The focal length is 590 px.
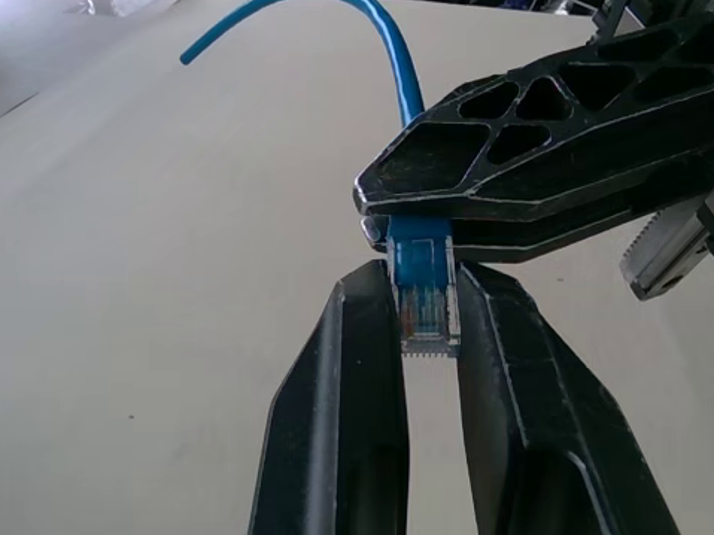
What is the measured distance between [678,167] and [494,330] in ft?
0.18

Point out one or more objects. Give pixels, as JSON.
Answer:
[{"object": "clear plug", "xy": [425, 301]}]

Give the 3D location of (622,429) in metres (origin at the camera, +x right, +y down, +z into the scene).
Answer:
(0.029, 0.018, 0.063)

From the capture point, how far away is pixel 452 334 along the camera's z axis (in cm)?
8.9

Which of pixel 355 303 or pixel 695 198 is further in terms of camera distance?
pixel 695 198

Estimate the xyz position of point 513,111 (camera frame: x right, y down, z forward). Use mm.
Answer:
(25, -25, 94)

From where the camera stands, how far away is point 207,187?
276 millimetres

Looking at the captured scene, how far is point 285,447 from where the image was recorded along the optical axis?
0.208ft

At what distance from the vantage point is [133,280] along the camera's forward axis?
231 mm

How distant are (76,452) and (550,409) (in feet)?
0.51

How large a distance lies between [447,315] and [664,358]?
0.481 feet

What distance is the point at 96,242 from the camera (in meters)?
0.25

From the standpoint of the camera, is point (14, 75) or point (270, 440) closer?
point (270, 440)

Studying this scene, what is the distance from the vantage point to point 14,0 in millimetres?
478

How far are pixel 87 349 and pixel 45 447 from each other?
1.54 inches

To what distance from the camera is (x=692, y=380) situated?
195mm

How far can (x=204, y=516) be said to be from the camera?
0.521 feet

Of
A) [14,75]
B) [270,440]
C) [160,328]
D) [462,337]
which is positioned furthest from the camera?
[14,75]
